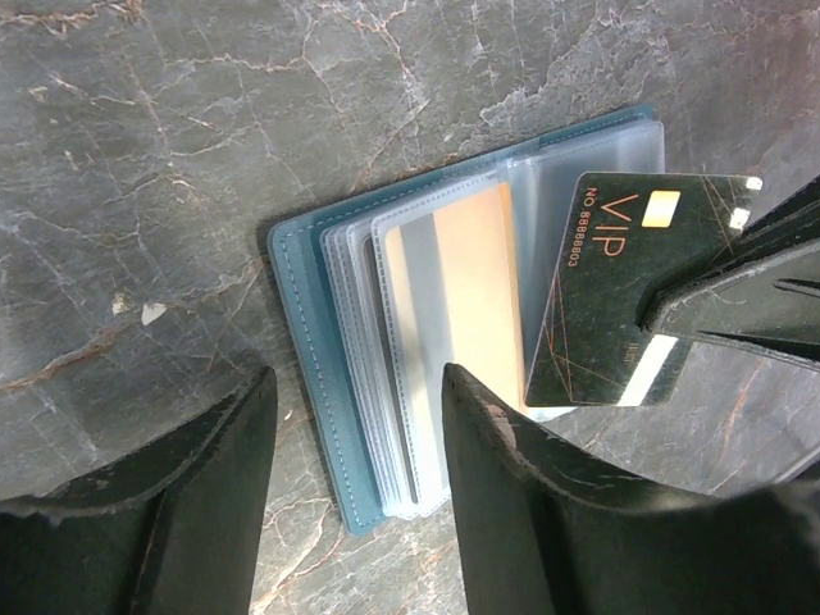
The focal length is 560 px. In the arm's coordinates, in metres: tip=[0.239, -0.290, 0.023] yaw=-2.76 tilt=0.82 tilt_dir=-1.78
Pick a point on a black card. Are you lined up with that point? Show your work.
Black card: pixel (655, 223)
Where the gripper would land if lowered vertically: (352, 376)
Error right in the picture ≈ 0.087 m
Error up in the picture ≈ 0.039 m
Picture right, in the arm's axes = (cos(yaw), sin(yaw)) = (cos(-2.76), sin(-2.76)) = (-0.928, -0.372)
Picture up, in the arm's axes = (-sin(yaw), cos(yaw)) = (0.372, -0.928)
Move = error right × picture right + error up × picture up = 0.087 × (-0.928, -0.372) + 0.039 × (0.372, -0.928) = (-0.066, -0.069) m
Target = tip + move = (0.239, -0.290) + (-0.066, -0.069) = (0.173, -0.359) m
Distance to move = √((-0.066)² + (-0.069)²) = 0.095 m
Lined up (within 0.02 m)? 0.095 ≥ 0.02, so no
